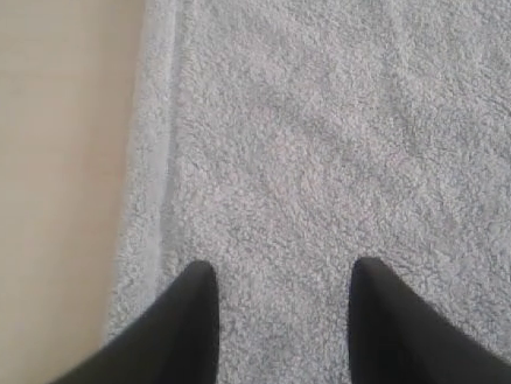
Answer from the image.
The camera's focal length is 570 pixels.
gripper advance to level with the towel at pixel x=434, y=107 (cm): 17
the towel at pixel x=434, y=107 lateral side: right
